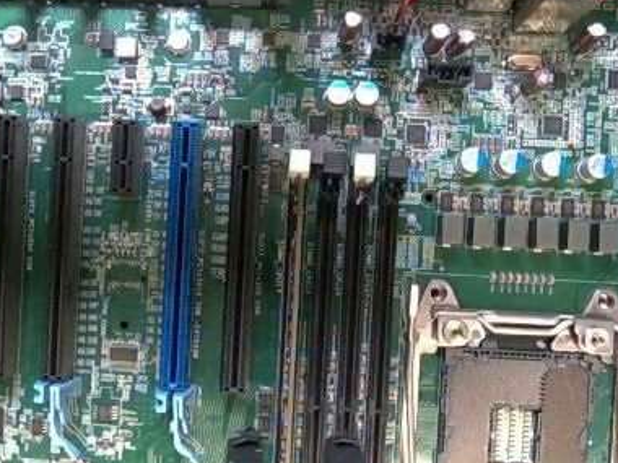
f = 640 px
Q1. How far back from the lens is the motherboard at 113,286? I need it in inches. Number only.
A1. 8.5

Q2. How far back from the lens is the spot at pixel 555,439? I need it in inches. Number only.
A2. 8.6

Q3. How far back from the lens is the empty processor socket at 519,424? I need it in inches. Number only.
A3. 8.6

Q4. How far back from the lens is the spot at pixel 5,83? I need it in inches. Number only.
A4. 8.6

Q5. How far back from the lens is the spot at pixel 166,189? I need it in inches. Number only.
A5. 8.6

Q6. How far back from the lens is the ram at 291,367? I need it in inches. Number only.
A6. 8.4

Q7. At what distance from the camera does the spot at pixel 243,367 appear? I need it in inches. Number only.
A7. 8.3

